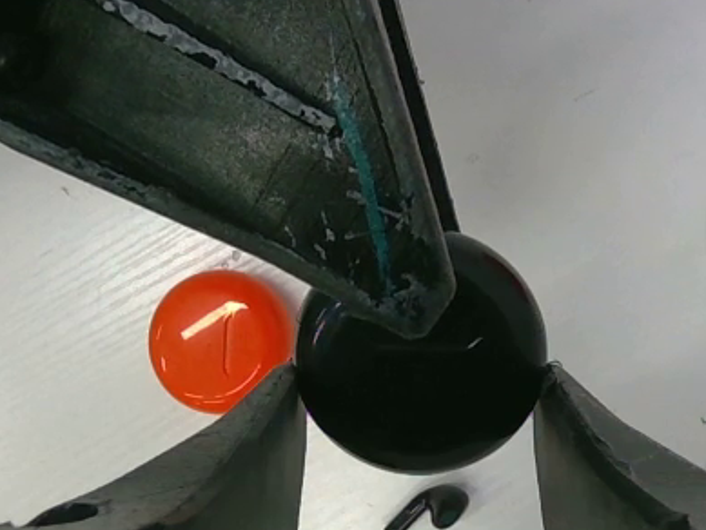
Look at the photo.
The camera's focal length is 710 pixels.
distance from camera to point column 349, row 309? 119 mm
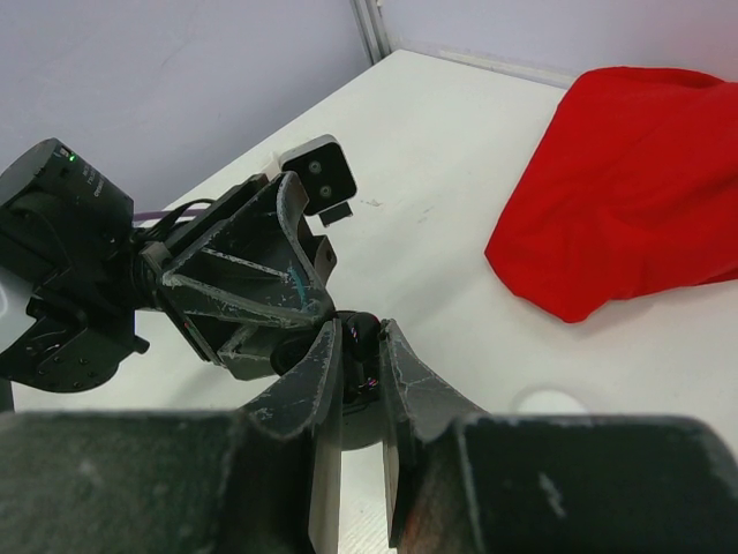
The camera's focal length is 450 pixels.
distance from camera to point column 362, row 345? 140 mm
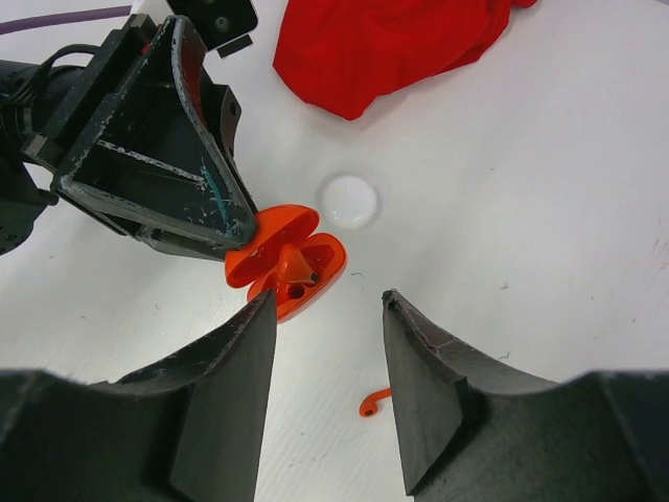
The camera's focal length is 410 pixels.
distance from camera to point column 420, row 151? 378 mm
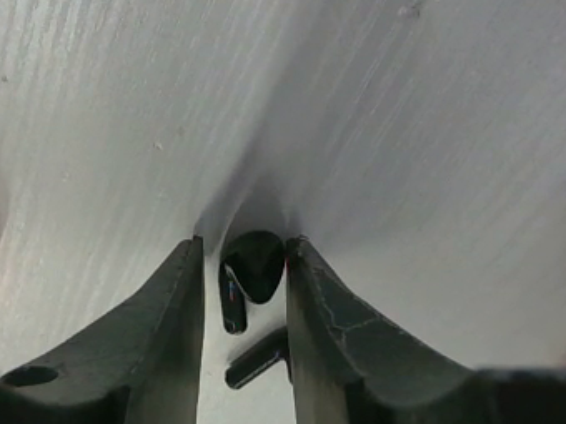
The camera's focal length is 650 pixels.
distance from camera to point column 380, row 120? 132 mm
